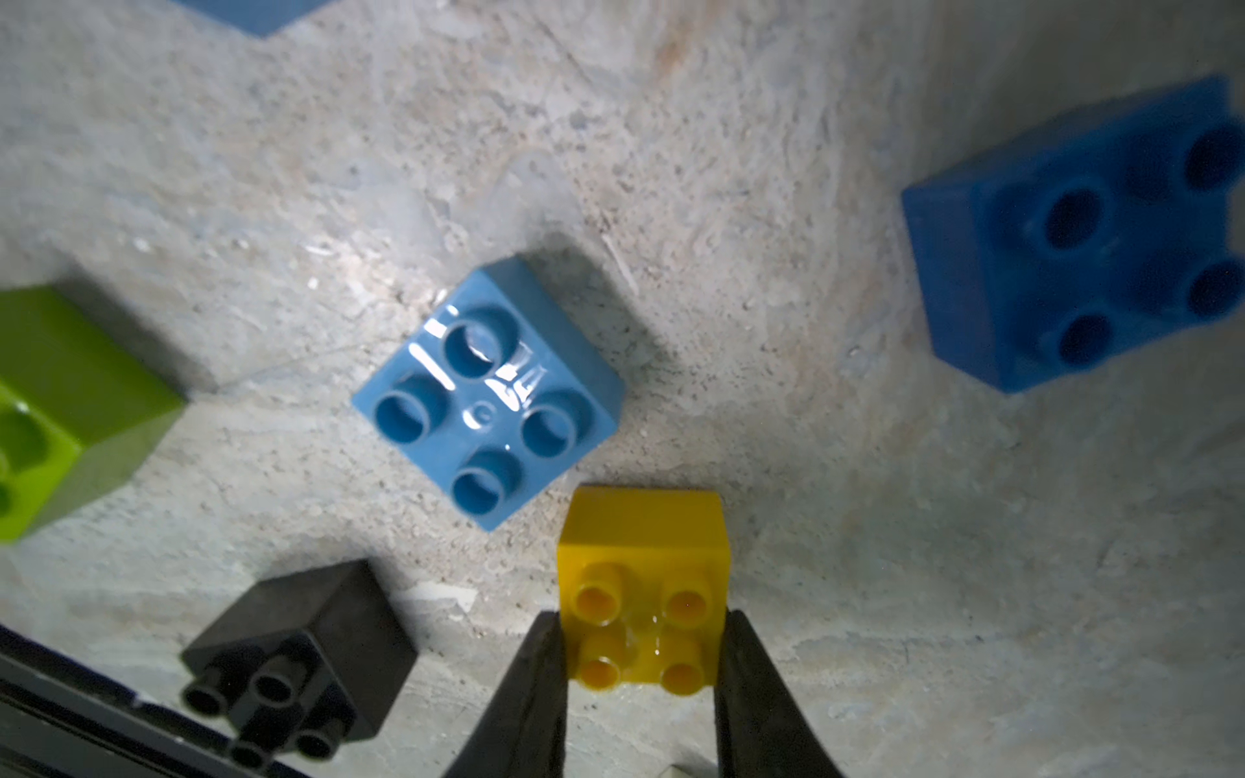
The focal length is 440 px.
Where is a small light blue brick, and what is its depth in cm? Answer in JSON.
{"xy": [489, 398], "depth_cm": 7.2}
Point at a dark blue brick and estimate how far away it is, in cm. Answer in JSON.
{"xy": [1078, 235], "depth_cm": 6.1}
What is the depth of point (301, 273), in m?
0.081
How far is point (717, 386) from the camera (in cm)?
9.0
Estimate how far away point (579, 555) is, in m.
0.084
